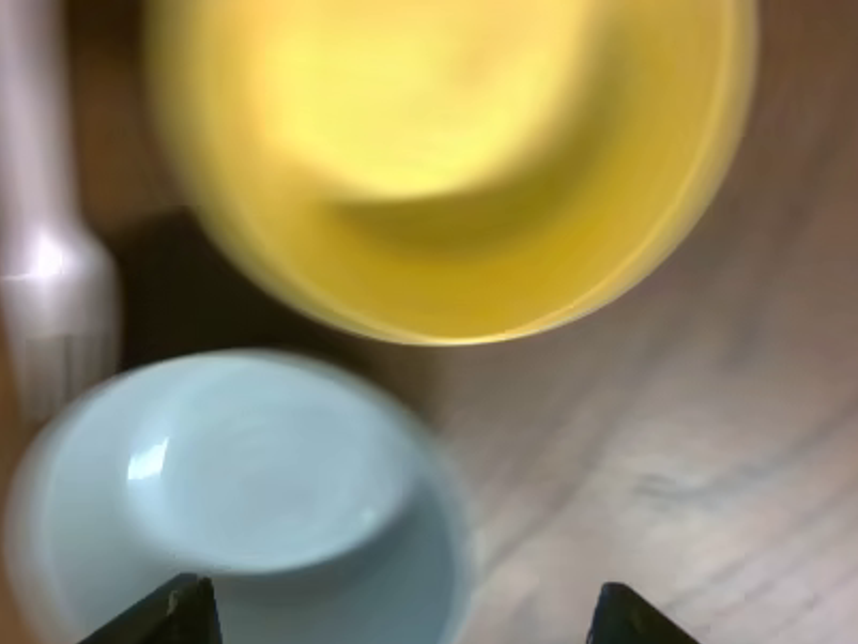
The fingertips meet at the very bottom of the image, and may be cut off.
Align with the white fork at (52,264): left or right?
left
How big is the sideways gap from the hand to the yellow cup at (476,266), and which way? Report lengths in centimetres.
right 2.2
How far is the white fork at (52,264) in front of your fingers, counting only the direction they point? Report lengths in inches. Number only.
5.1
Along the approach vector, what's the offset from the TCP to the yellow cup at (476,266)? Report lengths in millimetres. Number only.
120
